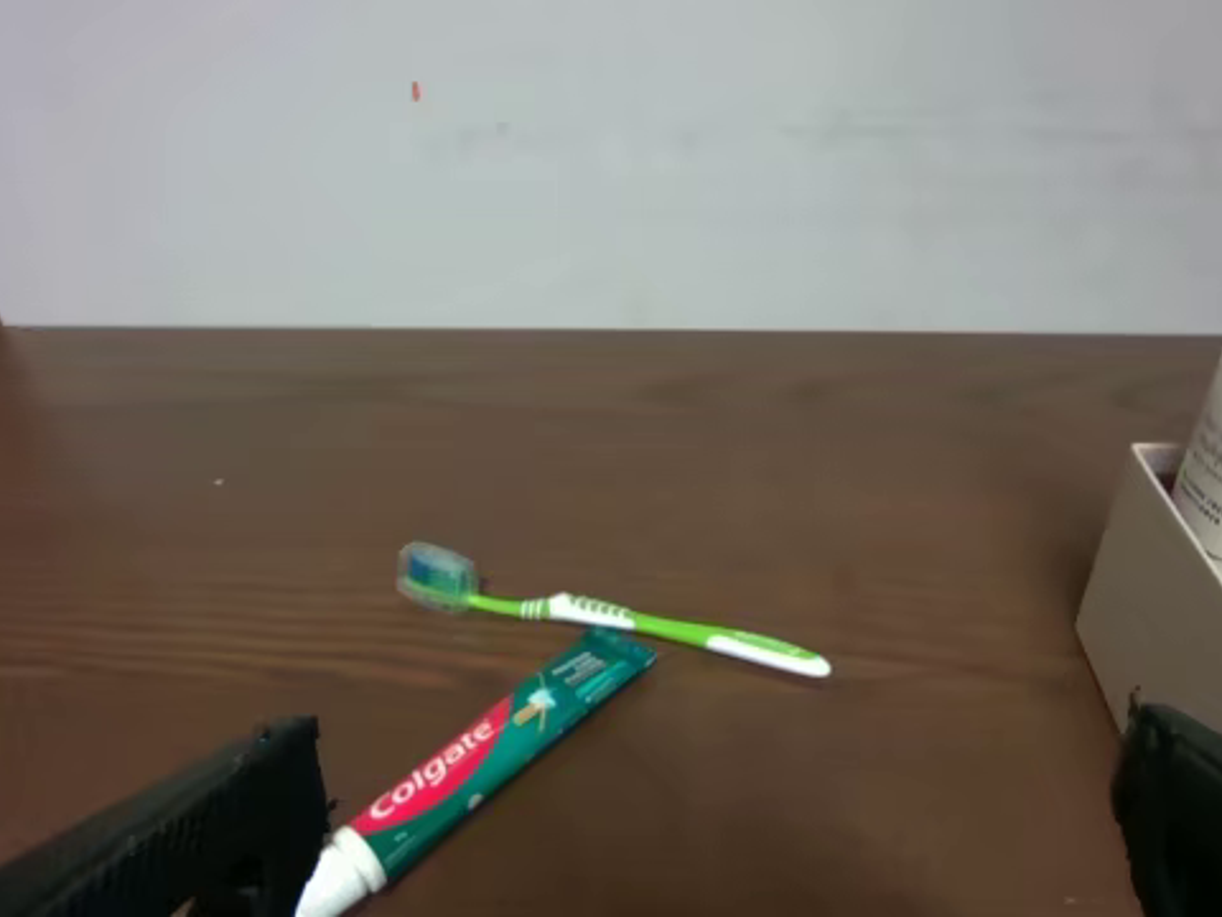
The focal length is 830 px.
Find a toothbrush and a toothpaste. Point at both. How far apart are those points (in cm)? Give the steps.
Toothbrush: at (434, 571), depth ~ 35.6 cm
Toothpaste: at (400, 826), depth ~ 25.3 cm
Difference across the image ~ 6.9 cm
Depth difference = 35.6 - 25.3 = 10.3 cm
Distance = sqrt(difference across the image**2 + depth difference**2) = sqrt(6.9**2 + 10.3**2) = 12.4 cm
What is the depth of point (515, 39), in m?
0.52
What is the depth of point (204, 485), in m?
0.45
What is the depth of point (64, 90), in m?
0.55
